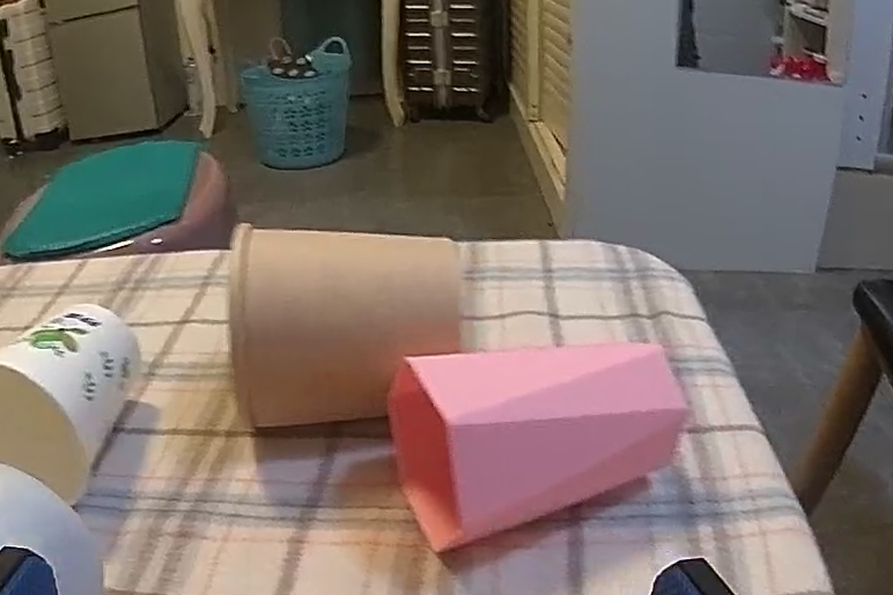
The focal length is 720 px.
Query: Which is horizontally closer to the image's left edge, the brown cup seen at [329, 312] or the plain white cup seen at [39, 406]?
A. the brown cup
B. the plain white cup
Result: B
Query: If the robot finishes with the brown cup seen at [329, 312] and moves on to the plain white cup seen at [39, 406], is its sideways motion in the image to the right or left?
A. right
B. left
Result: B
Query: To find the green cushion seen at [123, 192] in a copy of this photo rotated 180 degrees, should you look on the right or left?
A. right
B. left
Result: A
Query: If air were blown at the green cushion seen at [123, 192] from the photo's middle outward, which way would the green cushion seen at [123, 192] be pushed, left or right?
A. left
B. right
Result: A
